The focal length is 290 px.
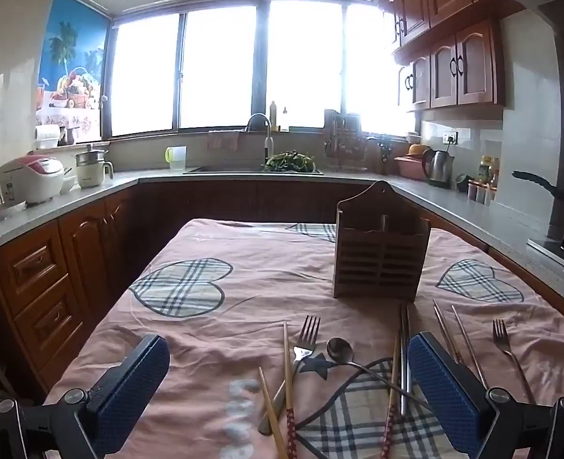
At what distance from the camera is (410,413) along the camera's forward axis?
0.740 feet

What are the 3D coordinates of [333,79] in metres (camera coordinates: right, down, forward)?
(0.401, -1.201, 2.072)

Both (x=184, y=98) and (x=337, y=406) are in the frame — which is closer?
(x=337, y=406)

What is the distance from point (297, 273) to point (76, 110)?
2175mm

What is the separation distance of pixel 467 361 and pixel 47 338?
4.004ft

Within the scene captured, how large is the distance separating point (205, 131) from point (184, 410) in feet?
7.089

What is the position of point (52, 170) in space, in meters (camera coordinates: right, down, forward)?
(-1.010, -0.283, 0.966)

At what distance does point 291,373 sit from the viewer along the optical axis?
0.945 feet

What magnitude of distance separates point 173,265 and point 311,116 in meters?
1.918

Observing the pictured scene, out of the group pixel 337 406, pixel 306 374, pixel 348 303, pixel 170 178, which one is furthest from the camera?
pixel 170 178

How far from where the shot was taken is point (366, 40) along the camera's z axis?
1.968 metres

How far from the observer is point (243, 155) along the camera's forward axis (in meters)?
2.016

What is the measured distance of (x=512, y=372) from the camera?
0.823ft

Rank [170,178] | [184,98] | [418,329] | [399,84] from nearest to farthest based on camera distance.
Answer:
[418,329] → [170,178] → [399,84] → [184,98]

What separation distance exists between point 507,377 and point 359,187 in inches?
54.25

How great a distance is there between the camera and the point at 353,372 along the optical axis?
11.37 inches

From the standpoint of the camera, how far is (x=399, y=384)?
265 millimetres

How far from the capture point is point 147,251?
165.1cm

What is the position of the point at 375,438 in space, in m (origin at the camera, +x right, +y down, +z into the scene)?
(0.085, 0.187, 0.202)

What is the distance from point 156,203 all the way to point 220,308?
135.8 cm

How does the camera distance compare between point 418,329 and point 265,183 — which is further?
point 265,183

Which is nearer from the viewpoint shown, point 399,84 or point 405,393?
point 405,393

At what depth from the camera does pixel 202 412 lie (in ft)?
0.754
